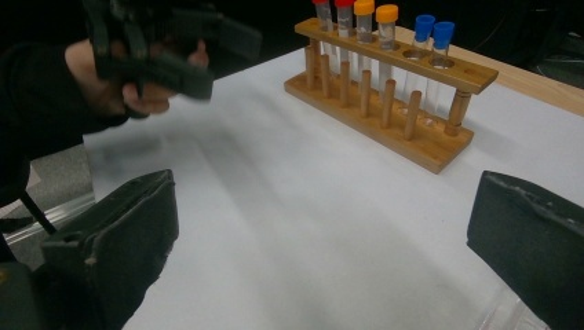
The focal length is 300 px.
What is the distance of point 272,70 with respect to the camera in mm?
488

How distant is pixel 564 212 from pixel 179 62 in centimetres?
20.7

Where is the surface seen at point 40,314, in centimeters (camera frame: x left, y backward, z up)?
(3.9, -4.7, -2.3)

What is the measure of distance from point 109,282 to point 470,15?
1587mm

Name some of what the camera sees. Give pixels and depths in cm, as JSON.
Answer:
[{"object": "rack", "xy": [393, 88], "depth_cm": 29.6}]

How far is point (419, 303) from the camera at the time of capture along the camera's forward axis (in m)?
0.216

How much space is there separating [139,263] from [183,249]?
21.8cm

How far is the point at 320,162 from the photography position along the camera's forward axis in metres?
0.327

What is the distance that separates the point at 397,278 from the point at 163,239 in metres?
0.203

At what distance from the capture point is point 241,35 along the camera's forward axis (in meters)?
0.272

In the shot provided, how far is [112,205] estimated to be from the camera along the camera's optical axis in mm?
65

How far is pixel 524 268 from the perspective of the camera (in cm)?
6.9

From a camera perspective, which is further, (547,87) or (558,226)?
(547,87)

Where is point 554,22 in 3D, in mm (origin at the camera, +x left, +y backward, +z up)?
(-1071, -1216, 580)

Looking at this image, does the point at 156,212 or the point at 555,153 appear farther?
the point at 555,153

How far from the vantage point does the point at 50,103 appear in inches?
11.25

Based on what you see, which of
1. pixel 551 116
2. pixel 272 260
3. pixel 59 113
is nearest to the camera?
pixel 272 260

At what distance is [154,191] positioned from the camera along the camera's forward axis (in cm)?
7.3
